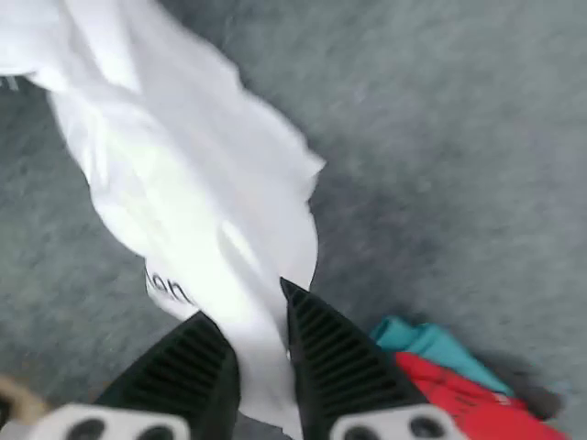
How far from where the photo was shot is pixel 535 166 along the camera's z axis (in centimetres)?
32.4

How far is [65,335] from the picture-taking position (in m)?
0.249

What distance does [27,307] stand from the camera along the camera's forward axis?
241mm

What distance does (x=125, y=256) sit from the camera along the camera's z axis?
252 millimetres

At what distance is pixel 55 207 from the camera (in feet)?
0.781

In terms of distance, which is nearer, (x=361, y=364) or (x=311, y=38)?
(x=361, y=364)

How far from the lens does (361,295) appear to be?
0.300 meters

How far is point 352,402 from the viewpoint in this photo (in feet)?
0.272

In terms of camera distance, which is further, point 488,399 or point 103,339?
point 488,399

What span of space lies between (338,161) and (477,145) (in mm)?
109

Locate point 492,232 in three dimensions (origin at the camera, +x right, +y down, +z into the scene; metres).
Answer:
(0.148, 0.009, 0.323)

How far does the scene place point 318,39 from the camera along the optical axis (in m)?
0.264

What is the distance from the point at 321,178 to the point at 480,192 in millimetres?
127

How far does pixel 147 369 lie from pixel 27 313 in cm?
20.2

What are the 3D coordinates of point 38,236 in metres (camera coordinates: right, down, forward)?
(-0.151, 0.009, 0.238)

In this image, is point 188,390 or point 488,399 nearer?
point 188,390

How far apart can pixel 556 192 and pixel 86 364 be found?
0.363 m

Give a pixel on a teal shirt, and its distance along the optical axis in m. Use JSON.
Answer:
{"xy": [426, 342], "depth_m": 0.283}
